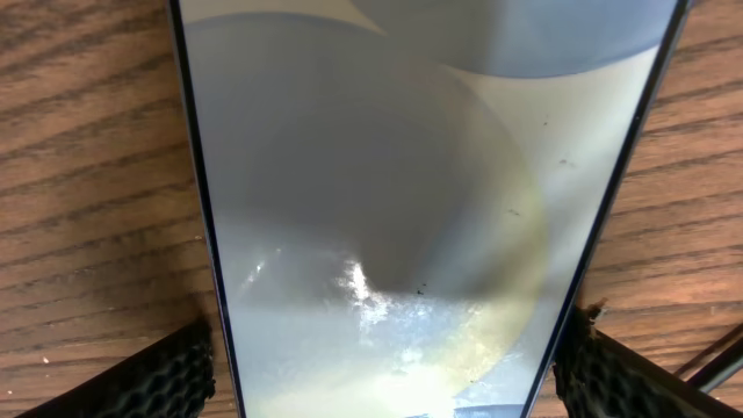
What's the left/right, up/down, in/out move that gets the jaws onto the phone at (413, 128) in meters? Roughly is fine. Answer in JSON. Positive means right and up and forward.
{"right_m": 0.01, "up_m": 0.06, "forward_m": -0.01}
